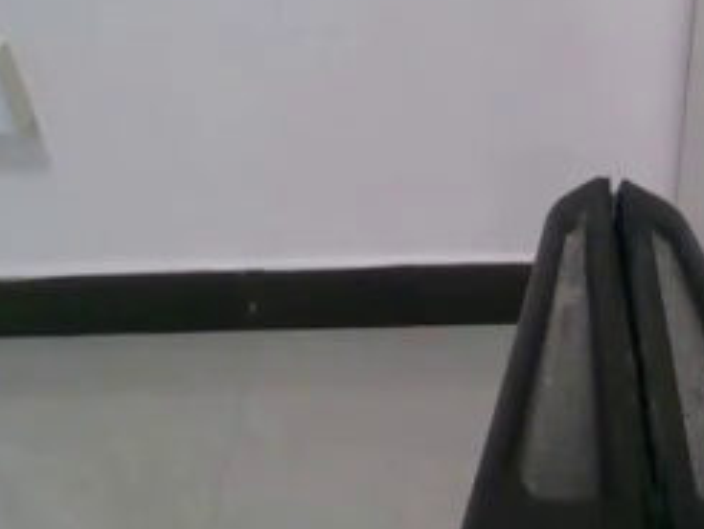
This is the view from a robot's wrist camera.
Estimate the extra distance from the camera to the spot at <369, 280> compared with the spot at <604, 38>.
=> 148 mm.
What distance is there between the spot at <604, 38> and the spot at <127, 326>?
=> 492 mm.
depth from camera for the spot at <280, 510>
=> 753 mm.
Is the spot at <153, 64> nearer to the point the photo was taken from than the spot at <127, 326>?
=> Yes.
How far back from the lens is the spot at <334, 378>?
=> 839 mm.
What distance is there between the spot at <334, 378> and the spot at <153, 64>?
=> 300 mm.
